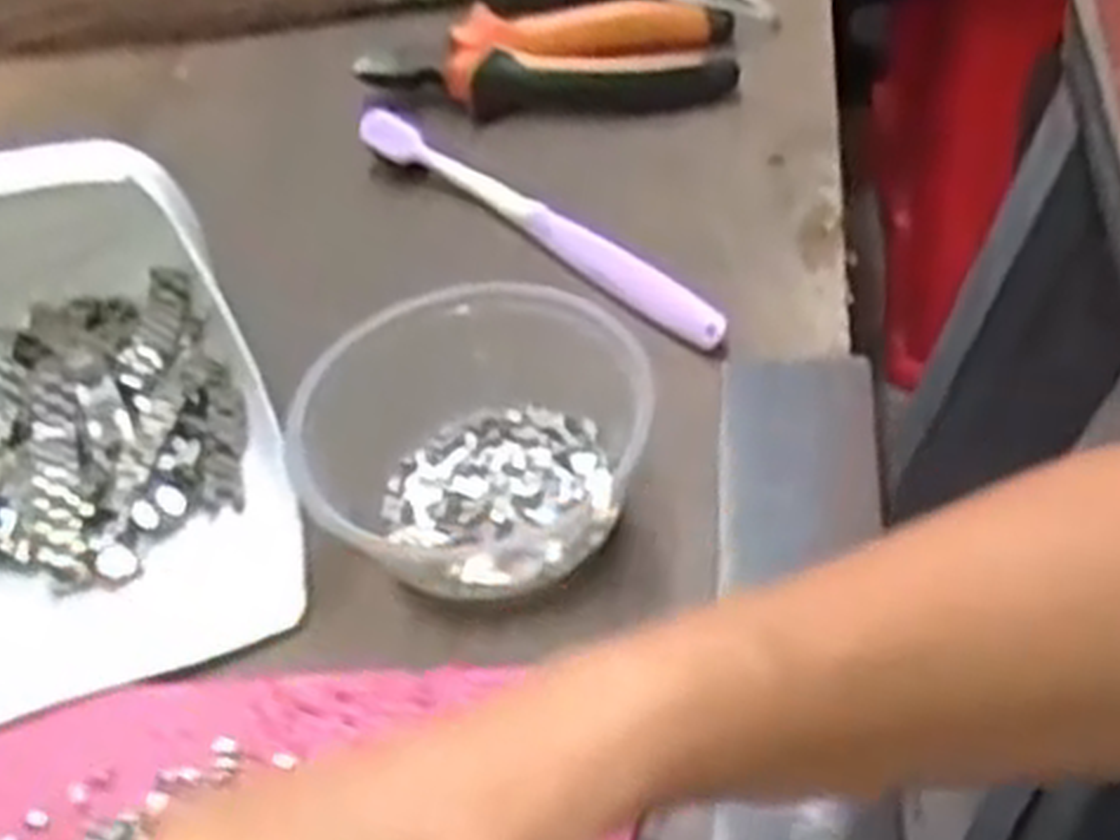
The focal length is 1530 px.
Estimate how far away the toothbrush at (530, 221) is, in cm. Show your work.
Edges: (360, 117), (726, 340)
Physical size across the line of sight ~ 15.9 cm
Size in pixels = sqrt((726 - 360)**2 + (340 - 117)**2) = 429 px
Distance = focal length * physical size / size in pixels = 1530 * 15.9 / 429 = 56.7 cm
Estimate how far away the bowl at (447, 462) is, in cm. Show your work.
Edges: (283, 430), (651, 430)
Physical size across the line of sight ~ 11.3 cm
Size in pixels = 651 - 283 = 368 px
Distance = focal length * physical size / size in pixels = 1530 * 11.3 / 368 = 47.0 cm
